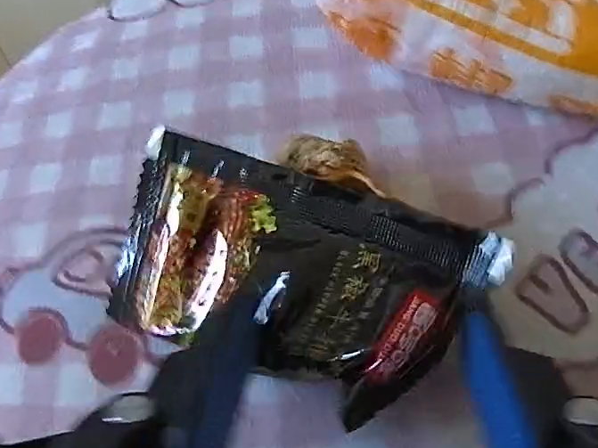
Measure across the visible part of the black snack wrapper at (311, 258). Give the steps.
Real size ~ 4.5 cm
Endpoints: (272, 374), (337, 185)
Size in the image = sqrt((337 - 272)**2 + (374 - 185)**2) = 200 px
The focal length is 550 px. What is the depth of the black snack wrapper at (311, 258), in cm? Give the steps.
Distance = focal length * real size / size in the image = 550 * 4.5 / 200 = 12.4 cm
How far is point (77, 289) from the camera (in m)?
0.144
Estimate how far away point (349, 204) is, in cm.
12.3
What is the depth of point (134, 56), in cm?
20.5
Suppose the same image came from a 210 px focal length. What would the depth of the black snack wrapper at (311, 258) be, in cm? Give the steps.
Distance = focal length * real size / size in the image = 210 * 4.5 / 200 = 4.7 cm
